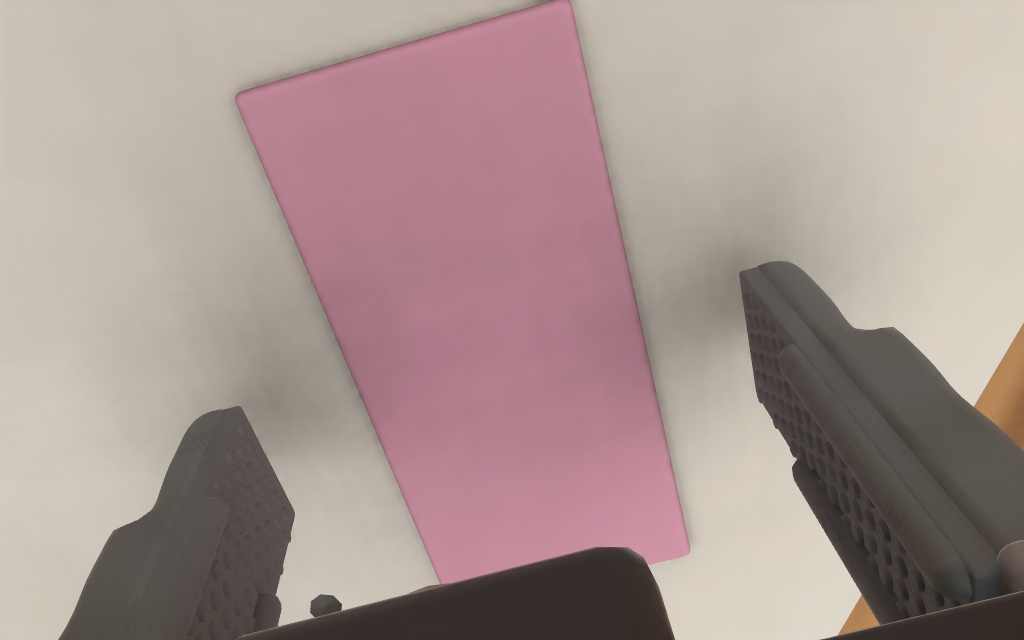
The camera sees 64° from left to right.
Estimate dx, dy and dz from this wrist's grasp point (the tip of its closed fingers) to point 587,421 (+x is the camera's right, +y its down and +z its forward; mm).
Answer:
(18, 7, 18)

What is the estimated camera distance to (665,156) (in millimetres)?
153

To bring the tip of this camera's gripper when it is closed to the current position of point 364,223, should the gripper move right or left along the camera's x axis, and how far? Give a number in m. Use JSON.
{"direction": "left", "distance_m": 0.026}

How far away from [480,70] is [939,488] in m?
0.095

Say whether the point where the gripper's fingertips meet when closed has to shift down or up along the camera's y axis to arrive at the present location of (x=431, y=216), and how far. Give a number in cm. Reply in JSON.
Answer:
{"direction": "up", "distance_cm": 3.4}

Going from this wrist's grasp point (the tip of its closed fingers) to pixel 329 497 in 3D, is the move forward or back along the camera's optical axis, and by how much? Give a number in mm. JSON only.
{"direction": "forward", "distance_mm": 27}

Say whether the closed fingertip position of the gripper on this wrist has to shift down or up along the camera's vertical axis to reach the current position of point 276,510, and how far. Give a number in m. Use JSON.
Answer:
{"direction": "down", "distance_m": 0.021}

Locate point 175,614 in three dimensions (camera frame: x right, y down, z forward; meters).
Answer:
(-0.045, 0.039, 0.109)

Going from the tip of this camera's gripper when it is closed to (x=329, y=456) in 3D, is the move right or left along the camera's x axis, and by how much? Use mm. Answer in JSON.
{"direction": "left", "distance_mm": 38}

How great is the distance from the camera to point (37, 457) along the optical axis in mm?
175

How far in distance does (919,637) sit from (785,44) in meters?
0.109

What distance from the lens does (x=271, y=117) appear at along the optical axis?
0.466 ft

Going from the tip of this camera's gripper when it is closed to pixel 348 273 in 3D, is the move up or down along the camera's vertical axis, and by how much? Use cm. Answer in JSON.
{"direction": "up", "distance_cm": 2.4}

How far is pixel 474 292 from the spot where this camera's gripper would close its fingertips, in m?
0.021

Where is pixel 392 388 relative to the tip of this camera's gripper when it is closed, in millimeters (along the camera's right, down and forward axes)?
(-23, -1, 11)

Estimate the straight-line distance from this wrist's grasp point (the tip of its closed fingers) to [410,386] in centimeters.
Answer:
2.3

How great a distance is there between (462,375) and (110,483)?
0.268ft

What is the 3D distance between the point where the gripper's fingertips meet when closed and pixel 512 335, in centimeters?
1.4

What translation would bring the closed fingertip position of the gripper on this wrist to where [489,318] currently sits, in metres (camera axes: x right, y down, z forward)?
(-0.003, -0.015, 0.005)

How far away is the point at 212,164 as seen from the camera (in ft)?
0.486
